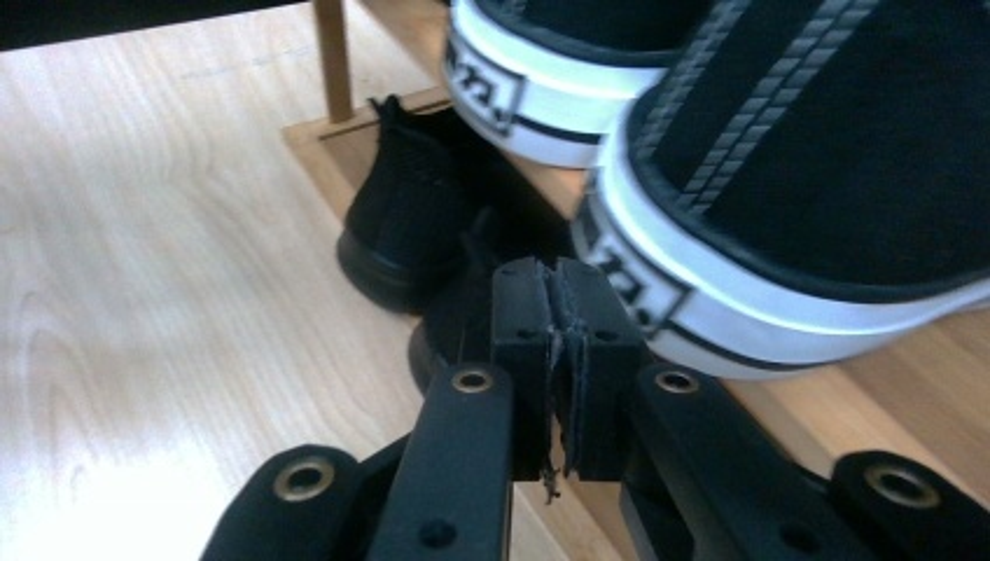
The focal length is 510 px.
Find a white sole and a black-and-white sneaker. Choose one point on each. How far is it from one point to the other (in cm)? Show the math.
White sole: at (540, 99), depth: about 12.2 cm
Black-and-white sneaker: at (554, 61), depth: about 11.6 cm
Offset across the image: about 0.7 cm
Depth offset = 12.2 - 11.6 = 0.6 cm
Distance = sqrt(offset across the image^2 + depth offset^2) = sqrt(0.7^2 + 0.6^2) = 0.9 cm
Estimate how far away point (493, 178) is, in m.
0.239
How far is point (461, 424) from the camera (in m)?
0.065
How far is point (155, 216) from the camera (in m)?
0.337
